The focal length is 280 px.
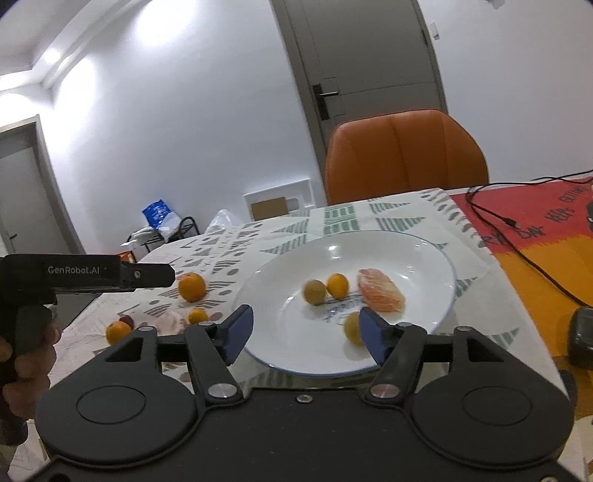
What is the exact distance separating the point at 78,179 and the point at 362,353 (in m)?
2.94

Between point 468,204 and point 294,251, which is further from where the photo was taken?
point 468,204

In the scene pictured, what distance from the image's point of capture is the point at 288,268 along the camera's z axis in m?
0.32

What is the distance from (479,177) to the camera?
0.65 m

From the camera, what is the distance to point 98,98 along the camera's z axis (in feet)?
5.22

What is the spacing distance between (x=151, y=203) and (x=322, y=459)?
233.8cm

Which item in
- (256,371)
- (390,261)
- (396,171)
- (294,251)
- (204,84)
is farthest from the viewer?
(204,84)

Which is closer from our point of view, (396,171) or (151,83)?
(396,171)

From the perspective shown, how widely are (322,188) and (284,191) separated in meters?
0.25

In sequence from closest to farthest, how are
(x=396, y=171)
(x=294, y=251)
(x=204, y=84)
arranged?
(x=294, y=251) → (x=396, y=171) → (x=204, y=84)

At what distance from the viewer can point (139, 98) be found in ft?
5.21

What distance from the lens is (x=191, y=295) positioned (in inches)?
13.85

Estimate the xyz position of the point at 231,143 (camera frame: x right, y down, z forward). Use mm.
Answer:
(-488, -676, 1709)

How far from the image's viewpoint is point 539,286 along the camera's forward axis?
20.6cm

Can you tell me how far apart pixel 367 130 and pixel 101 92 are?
225.6cm

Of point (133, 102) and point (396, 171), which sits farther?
point (133, 102)

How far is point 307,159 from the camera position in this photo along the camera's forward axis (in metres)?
1.70

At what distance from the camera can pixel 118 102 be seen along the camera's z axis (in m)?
1.61

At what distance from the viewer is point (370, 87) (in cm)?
143.9

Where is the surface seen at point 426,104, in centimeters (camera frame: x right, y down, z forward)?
(74.7, -86.5, 142.1)

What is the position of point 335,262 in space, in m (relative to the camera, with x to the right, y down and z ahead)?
(0.036, 0.021, 0.323)

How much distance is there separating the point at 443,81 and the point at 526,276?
1611mm

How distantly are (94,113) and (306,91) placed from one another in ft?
6.01
